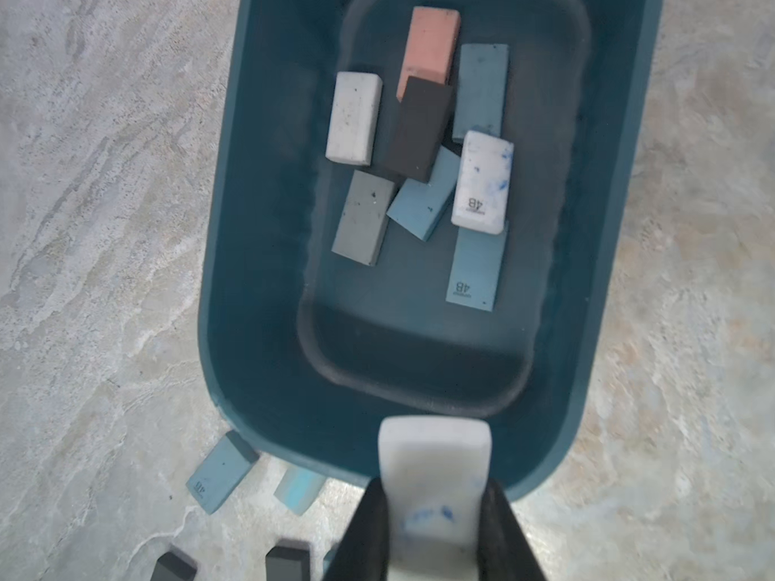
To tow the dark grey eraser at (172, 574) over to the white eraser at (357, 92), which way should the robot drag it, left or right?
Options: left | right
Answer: right
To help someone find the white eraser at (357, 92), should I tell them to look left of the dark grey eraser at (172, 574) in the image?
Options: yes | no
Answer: no
